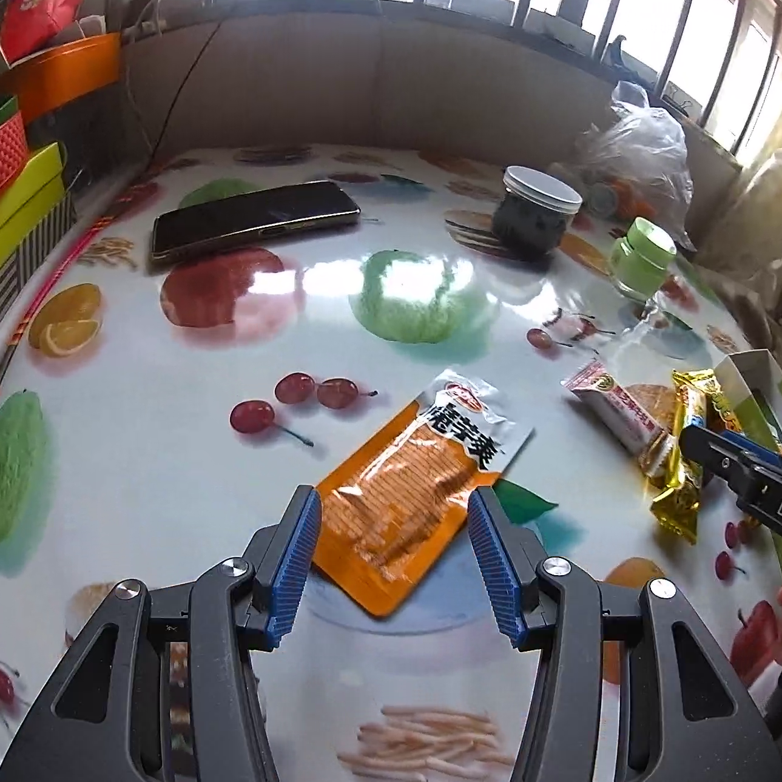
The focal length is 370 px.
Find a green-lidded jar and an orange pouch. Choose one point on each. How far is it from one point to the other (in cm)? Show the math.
Green-lidded jar: pixel (641, 257), depth: about 25.5 cm
Orange pouch: pixel (395, 503), depth: about 14.2 cm
Gap in the image plane: about 27.3 cm
Depth gap = 25.5 - 14.2 = 11.3 cm
Straight-line distance = sqrt(gap in the image plane^2 + depth gap^2) = sqrt(27.3^2 + 11.3^2) = 29.5 cm
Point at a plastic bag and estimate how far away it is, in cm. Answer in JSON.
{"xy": [634, 164], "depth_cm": 32.8}
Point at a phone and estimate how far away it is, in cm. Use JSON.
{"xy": [243, 219], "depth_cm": 23.9}
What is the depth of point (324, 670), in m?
0.107
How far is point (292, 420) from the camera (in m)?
0.164
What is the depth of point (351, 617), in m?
0.121
